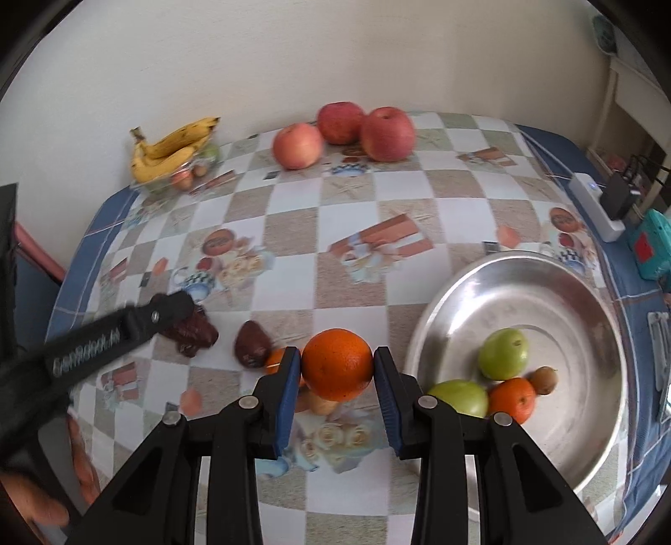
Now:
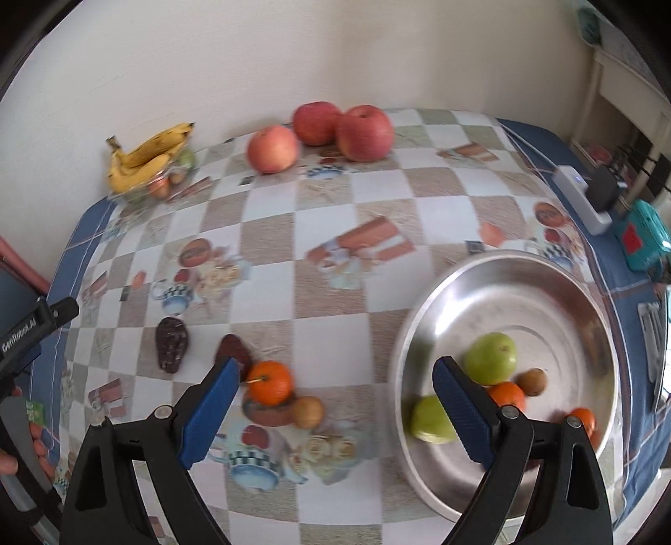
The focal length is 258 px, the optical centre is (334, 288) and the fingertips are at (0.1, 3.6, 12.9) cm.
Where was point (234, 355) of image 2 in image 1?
[254, 341]
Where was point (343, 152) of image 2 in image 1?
[366, 151]
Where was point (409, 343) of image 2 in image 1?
[425, 336]
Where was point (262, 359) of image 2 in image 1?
[281, 346]
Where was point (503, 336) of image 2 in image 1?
[516, 332]
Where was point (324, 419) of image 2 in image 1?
[340, 407]
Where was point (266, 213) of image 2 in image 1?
[290, 207]
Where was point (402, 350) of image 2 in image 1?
[419, 342]
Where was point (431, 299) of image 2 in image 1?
[447, 295]
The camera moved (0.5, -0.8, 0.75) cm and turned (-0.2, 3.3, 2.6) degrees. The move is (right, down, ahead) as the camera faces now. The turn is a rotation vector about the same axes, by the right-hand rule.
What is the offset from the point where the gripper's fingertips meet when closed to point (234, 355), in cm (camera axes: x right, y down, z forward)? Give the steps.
Same point in image 1: (254, 341)
Lens distortion: too large to triangulate
Depth by eye ≈ 18.6 cm
Right of the camera ≈ -7.8 cm
Down from the camera ≈ 5.2 cm
Offset = (right, down, depth) − fingertips = (-7.8, 5.2, 18.6) − (0.1, 3.6, 12.9) = (-7.9, 1.6, 5.7) cm
Between the fingers? no
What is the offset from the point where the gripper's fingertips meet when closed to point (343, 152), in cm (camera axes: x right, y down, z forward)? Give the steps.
Same point in image 1: (366, 151)
Lens distortion: too large to triangulate
Depth by eye ≈ 29.3 cm
Right of the camera ≈ 1.2 cm
Down from the camera ≈ -17.2 cm
Offset = (right, down, depth) − fingertips = (1.2, -17.2, 29.3) − (0.1, 3.6, 12.9) = (1.1, -20.8, 16.4) cm
Between the fingers? no
